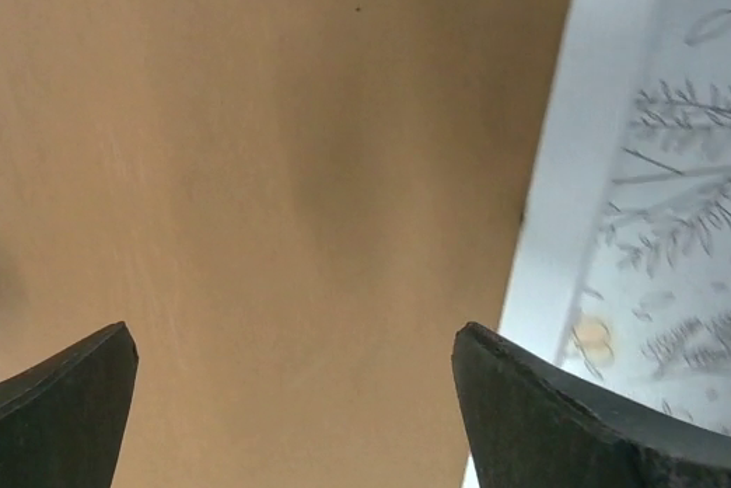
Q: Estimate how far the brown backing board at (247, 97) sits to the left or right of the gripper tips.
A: 16 mm left
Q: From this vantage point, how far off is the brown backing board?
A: 210 mm
